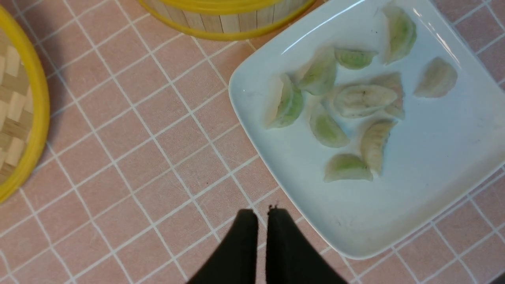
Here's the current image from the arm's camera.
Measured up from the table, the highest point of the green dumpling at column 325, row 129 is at 0.018 m.
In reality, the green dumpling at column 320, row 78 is 0.030 m wide.
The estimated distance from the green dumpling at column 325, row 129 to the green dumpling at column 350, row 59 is 0.080 m.
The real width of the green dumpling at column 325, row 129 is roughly 0.025 m.
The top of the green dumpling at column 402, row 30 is 0.028 m above the table.
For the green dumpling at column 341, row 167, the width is 0.026 m.
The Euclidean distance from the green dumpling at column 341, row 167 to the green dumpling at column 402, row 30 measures 0.152 m.
